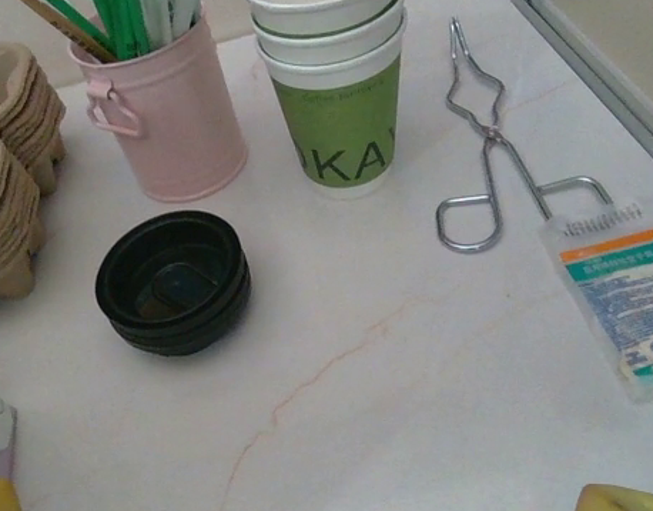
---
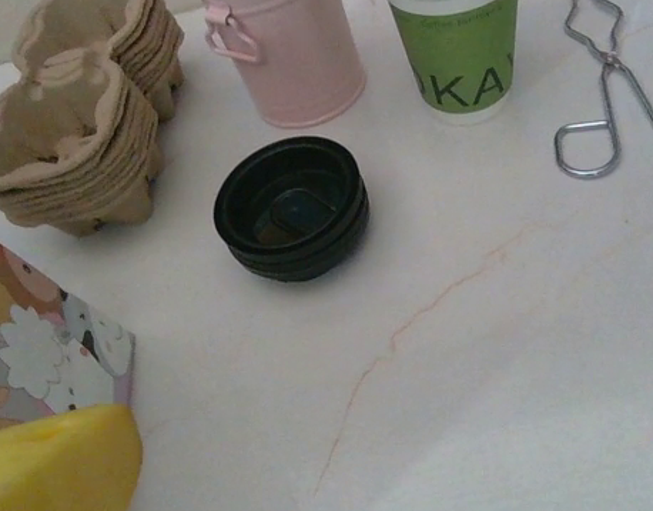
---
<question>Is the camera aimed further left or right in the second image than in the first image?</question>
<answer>left</answer>
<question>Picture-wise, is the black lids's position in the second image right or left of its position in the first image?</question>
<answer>right</answer>
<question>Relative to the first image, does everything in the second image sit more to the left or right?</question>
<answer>right</answer>
